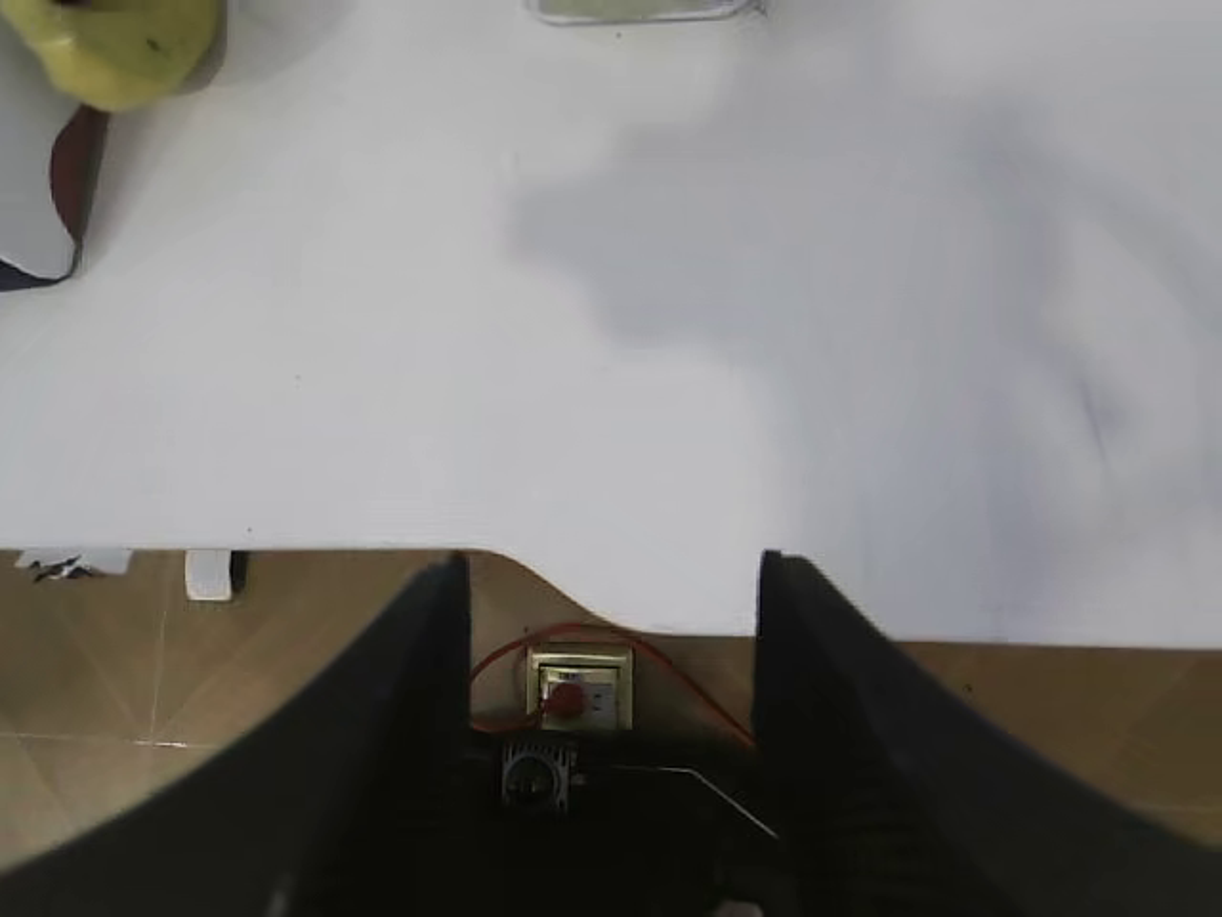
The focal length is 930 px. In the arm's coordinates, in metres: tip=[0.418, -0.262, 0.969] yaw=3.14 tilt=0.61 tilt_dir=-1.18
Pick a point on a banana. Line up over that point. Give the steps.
Banana: pixel (121, 42)
Where the gripper would land: (739, 576)
Offset right in the picture ≈ -0.186 m
Offset up in the picture ≈ 0.169 m
Picture right, in the arm's axes = (cos(yaw), sin(yaw)) = (cos(3.14), sin(3.14)) = (-1.000, 0.002)
Picture up, in the arm's axes = (-sin(yaw), cos(yaw)) = (-0.002, -1.000)
Move = offset right × picture right + offset up × picture up = -0.186 × (-1.000, 0.002) + 0.169 × (-0.002, -1.000) = (0.186, -0.169) m
Goal = tip + move = (0.418, -0.262) + (0.186, -0.169) = (0.604, -0.431) m
Length of the move = √(0.186² + (-0.169)²) = 0.251 m
Lined up before moving (within 0.02 m)? 0.251 ≥ 0.02, so no
